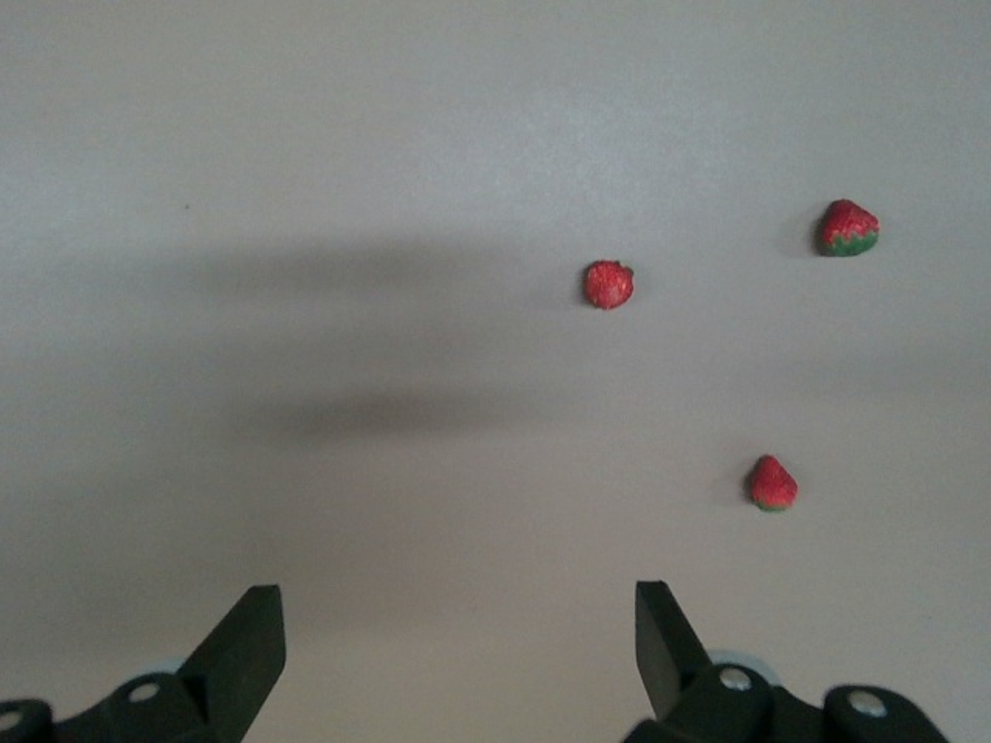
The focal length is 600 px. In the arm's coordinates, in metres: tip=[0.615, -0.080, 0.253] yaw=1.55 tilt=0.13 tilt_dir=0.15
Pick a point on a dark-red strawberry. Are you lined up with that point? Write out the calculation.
Dark-red strawberry: pixel (771, 486)
Spot straight below the gripper: (471, 370)
Gap right in the image ~ 0.211 m
Gap up in the image ~ -0.083 m
Image right, in the arm's axes = (cos(yaw), sin(yaw)) = (cos(1.55), sin(1.55)) = (0.021, 1.000)
Image up, in the arm's axes = (-sin(yaw), cos(yaw)) = (-1.000, 0.021)
Move = gap right * image right + gap up * image up = 0.211 * (0.021, 1.000) + (-0.083) * (-1.000, 0.021) = (0.087, 0.209) m
Target = tip + move = (0.615, -0.080) + (0.087, 0.209) = (0.702, 0.129) m
Length of the move = sqrt(0.087**2 + 0.209**2) = 0.226 m
Lined up (within 0.02 m)? 0.226 >= 0.02, so no
